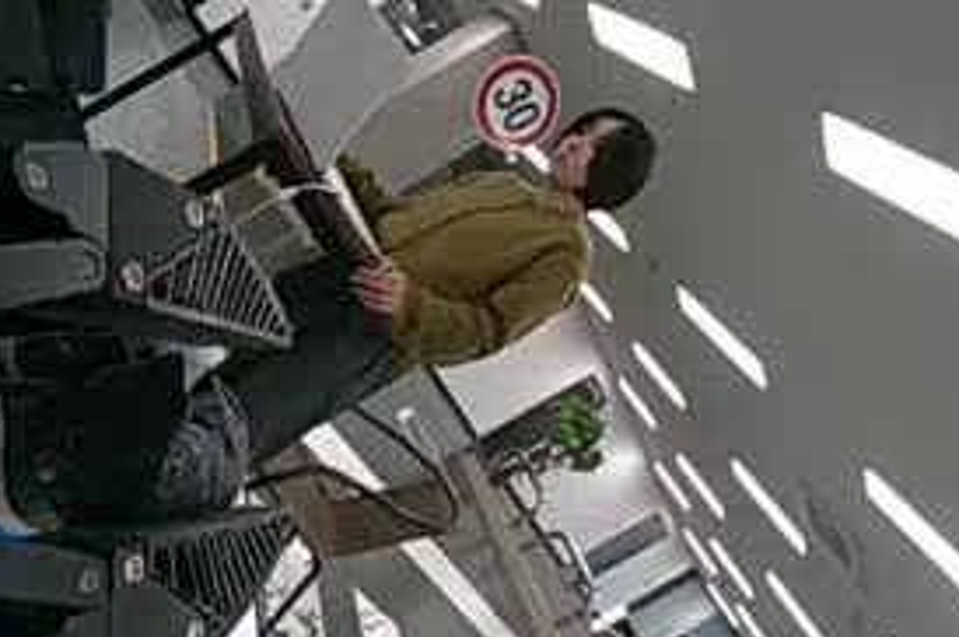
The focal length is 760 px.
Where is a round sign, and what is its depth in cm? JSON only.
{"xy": [519, 82], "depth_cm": 372.4}
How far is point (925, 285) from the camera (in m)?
3.151
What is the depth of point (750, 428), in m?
6.488
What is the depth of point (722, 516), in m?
7.874
